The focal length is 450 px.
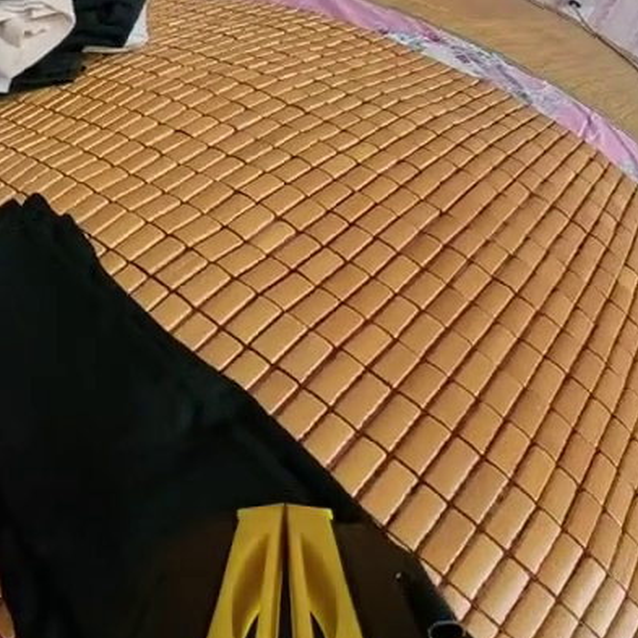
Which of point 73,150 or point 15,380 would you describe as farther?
point 73,150

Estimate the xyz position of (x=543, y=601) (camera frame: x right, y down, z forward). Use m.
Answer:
(0.164, 0.179, 0.251)

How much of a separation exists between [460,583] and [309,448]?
13.7 cm

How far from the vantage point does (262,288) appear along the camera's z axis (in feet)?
1.238

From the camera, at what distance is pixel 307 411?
313mm

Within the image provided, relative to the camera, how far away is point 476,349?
0.374m

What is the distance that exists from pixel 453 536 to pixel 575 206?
45.8 cm

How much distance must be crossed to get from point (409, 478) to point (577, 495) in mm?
144

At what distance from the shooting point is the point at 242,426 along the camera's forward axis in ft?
0.957

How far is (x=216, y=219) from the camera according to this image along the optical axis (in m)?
0.424

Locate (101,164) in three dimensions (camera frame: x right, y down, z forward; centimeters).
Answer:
(-22.1, -18.1, 46.4)

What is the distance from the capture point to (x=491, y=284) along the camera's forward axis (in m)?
0.424

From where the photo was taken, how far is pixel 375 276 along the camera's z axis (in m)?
0.406

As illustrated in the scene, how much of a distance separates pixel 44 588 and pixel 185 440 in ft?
0.431

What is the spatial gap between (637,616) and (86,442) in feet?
1.426

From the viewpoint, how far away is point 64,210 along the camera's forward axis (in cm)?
41.5

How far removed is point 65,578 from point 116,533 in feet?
0.141

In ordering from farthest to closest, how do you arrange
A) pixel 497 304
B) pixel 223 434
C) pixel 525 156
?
pixel 525 156 → pixel 497 304 → pixel 223 434

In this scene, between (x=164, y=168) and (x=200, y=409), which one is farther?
(x=164, y=168)

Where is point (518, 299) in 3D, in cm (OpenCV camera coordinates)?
(18.4, -2.8, 41.9)

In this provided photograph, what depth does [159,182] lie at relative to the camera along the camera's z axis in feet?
1.479

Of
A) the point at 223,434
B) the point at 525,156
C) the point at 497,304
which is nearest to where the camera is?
the point at 223,434
